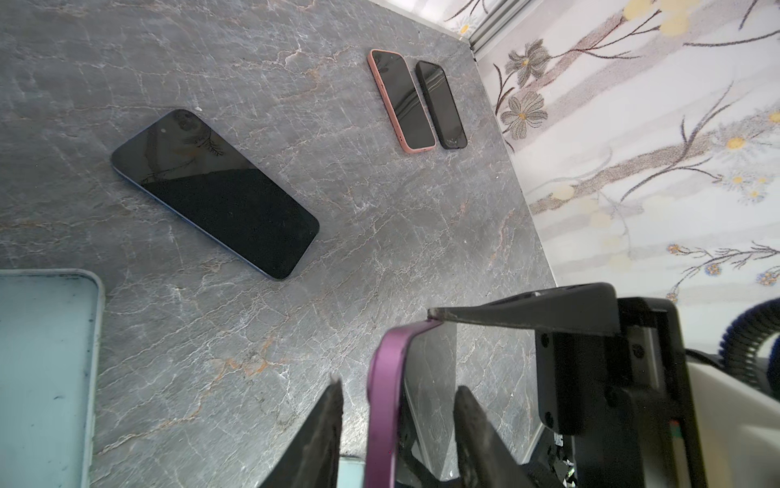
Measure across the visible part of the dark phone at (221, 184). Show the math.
Physical size: about 7.0 cm
Edges: (193, 225), (242, 155)
Size in pixels = sqrt((242 - 193)^2 + (225 - 155)^2) = 85 px
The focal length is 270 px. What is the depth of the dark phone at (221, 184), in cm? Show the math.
Distance = focal length * physical size / size in pixels = 270 * 7.0 / 85 = 22.2 cm
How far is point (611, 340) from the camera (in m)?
0.134
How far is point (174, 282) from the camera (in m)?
0.202
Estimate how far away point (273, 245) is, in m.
0.247
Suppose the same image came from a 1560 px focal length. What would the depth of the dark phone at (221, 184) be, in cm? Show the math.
Distance = focal length * physical size / size in pixels = 1560 * 7.0 / 85 = 128.5 cm
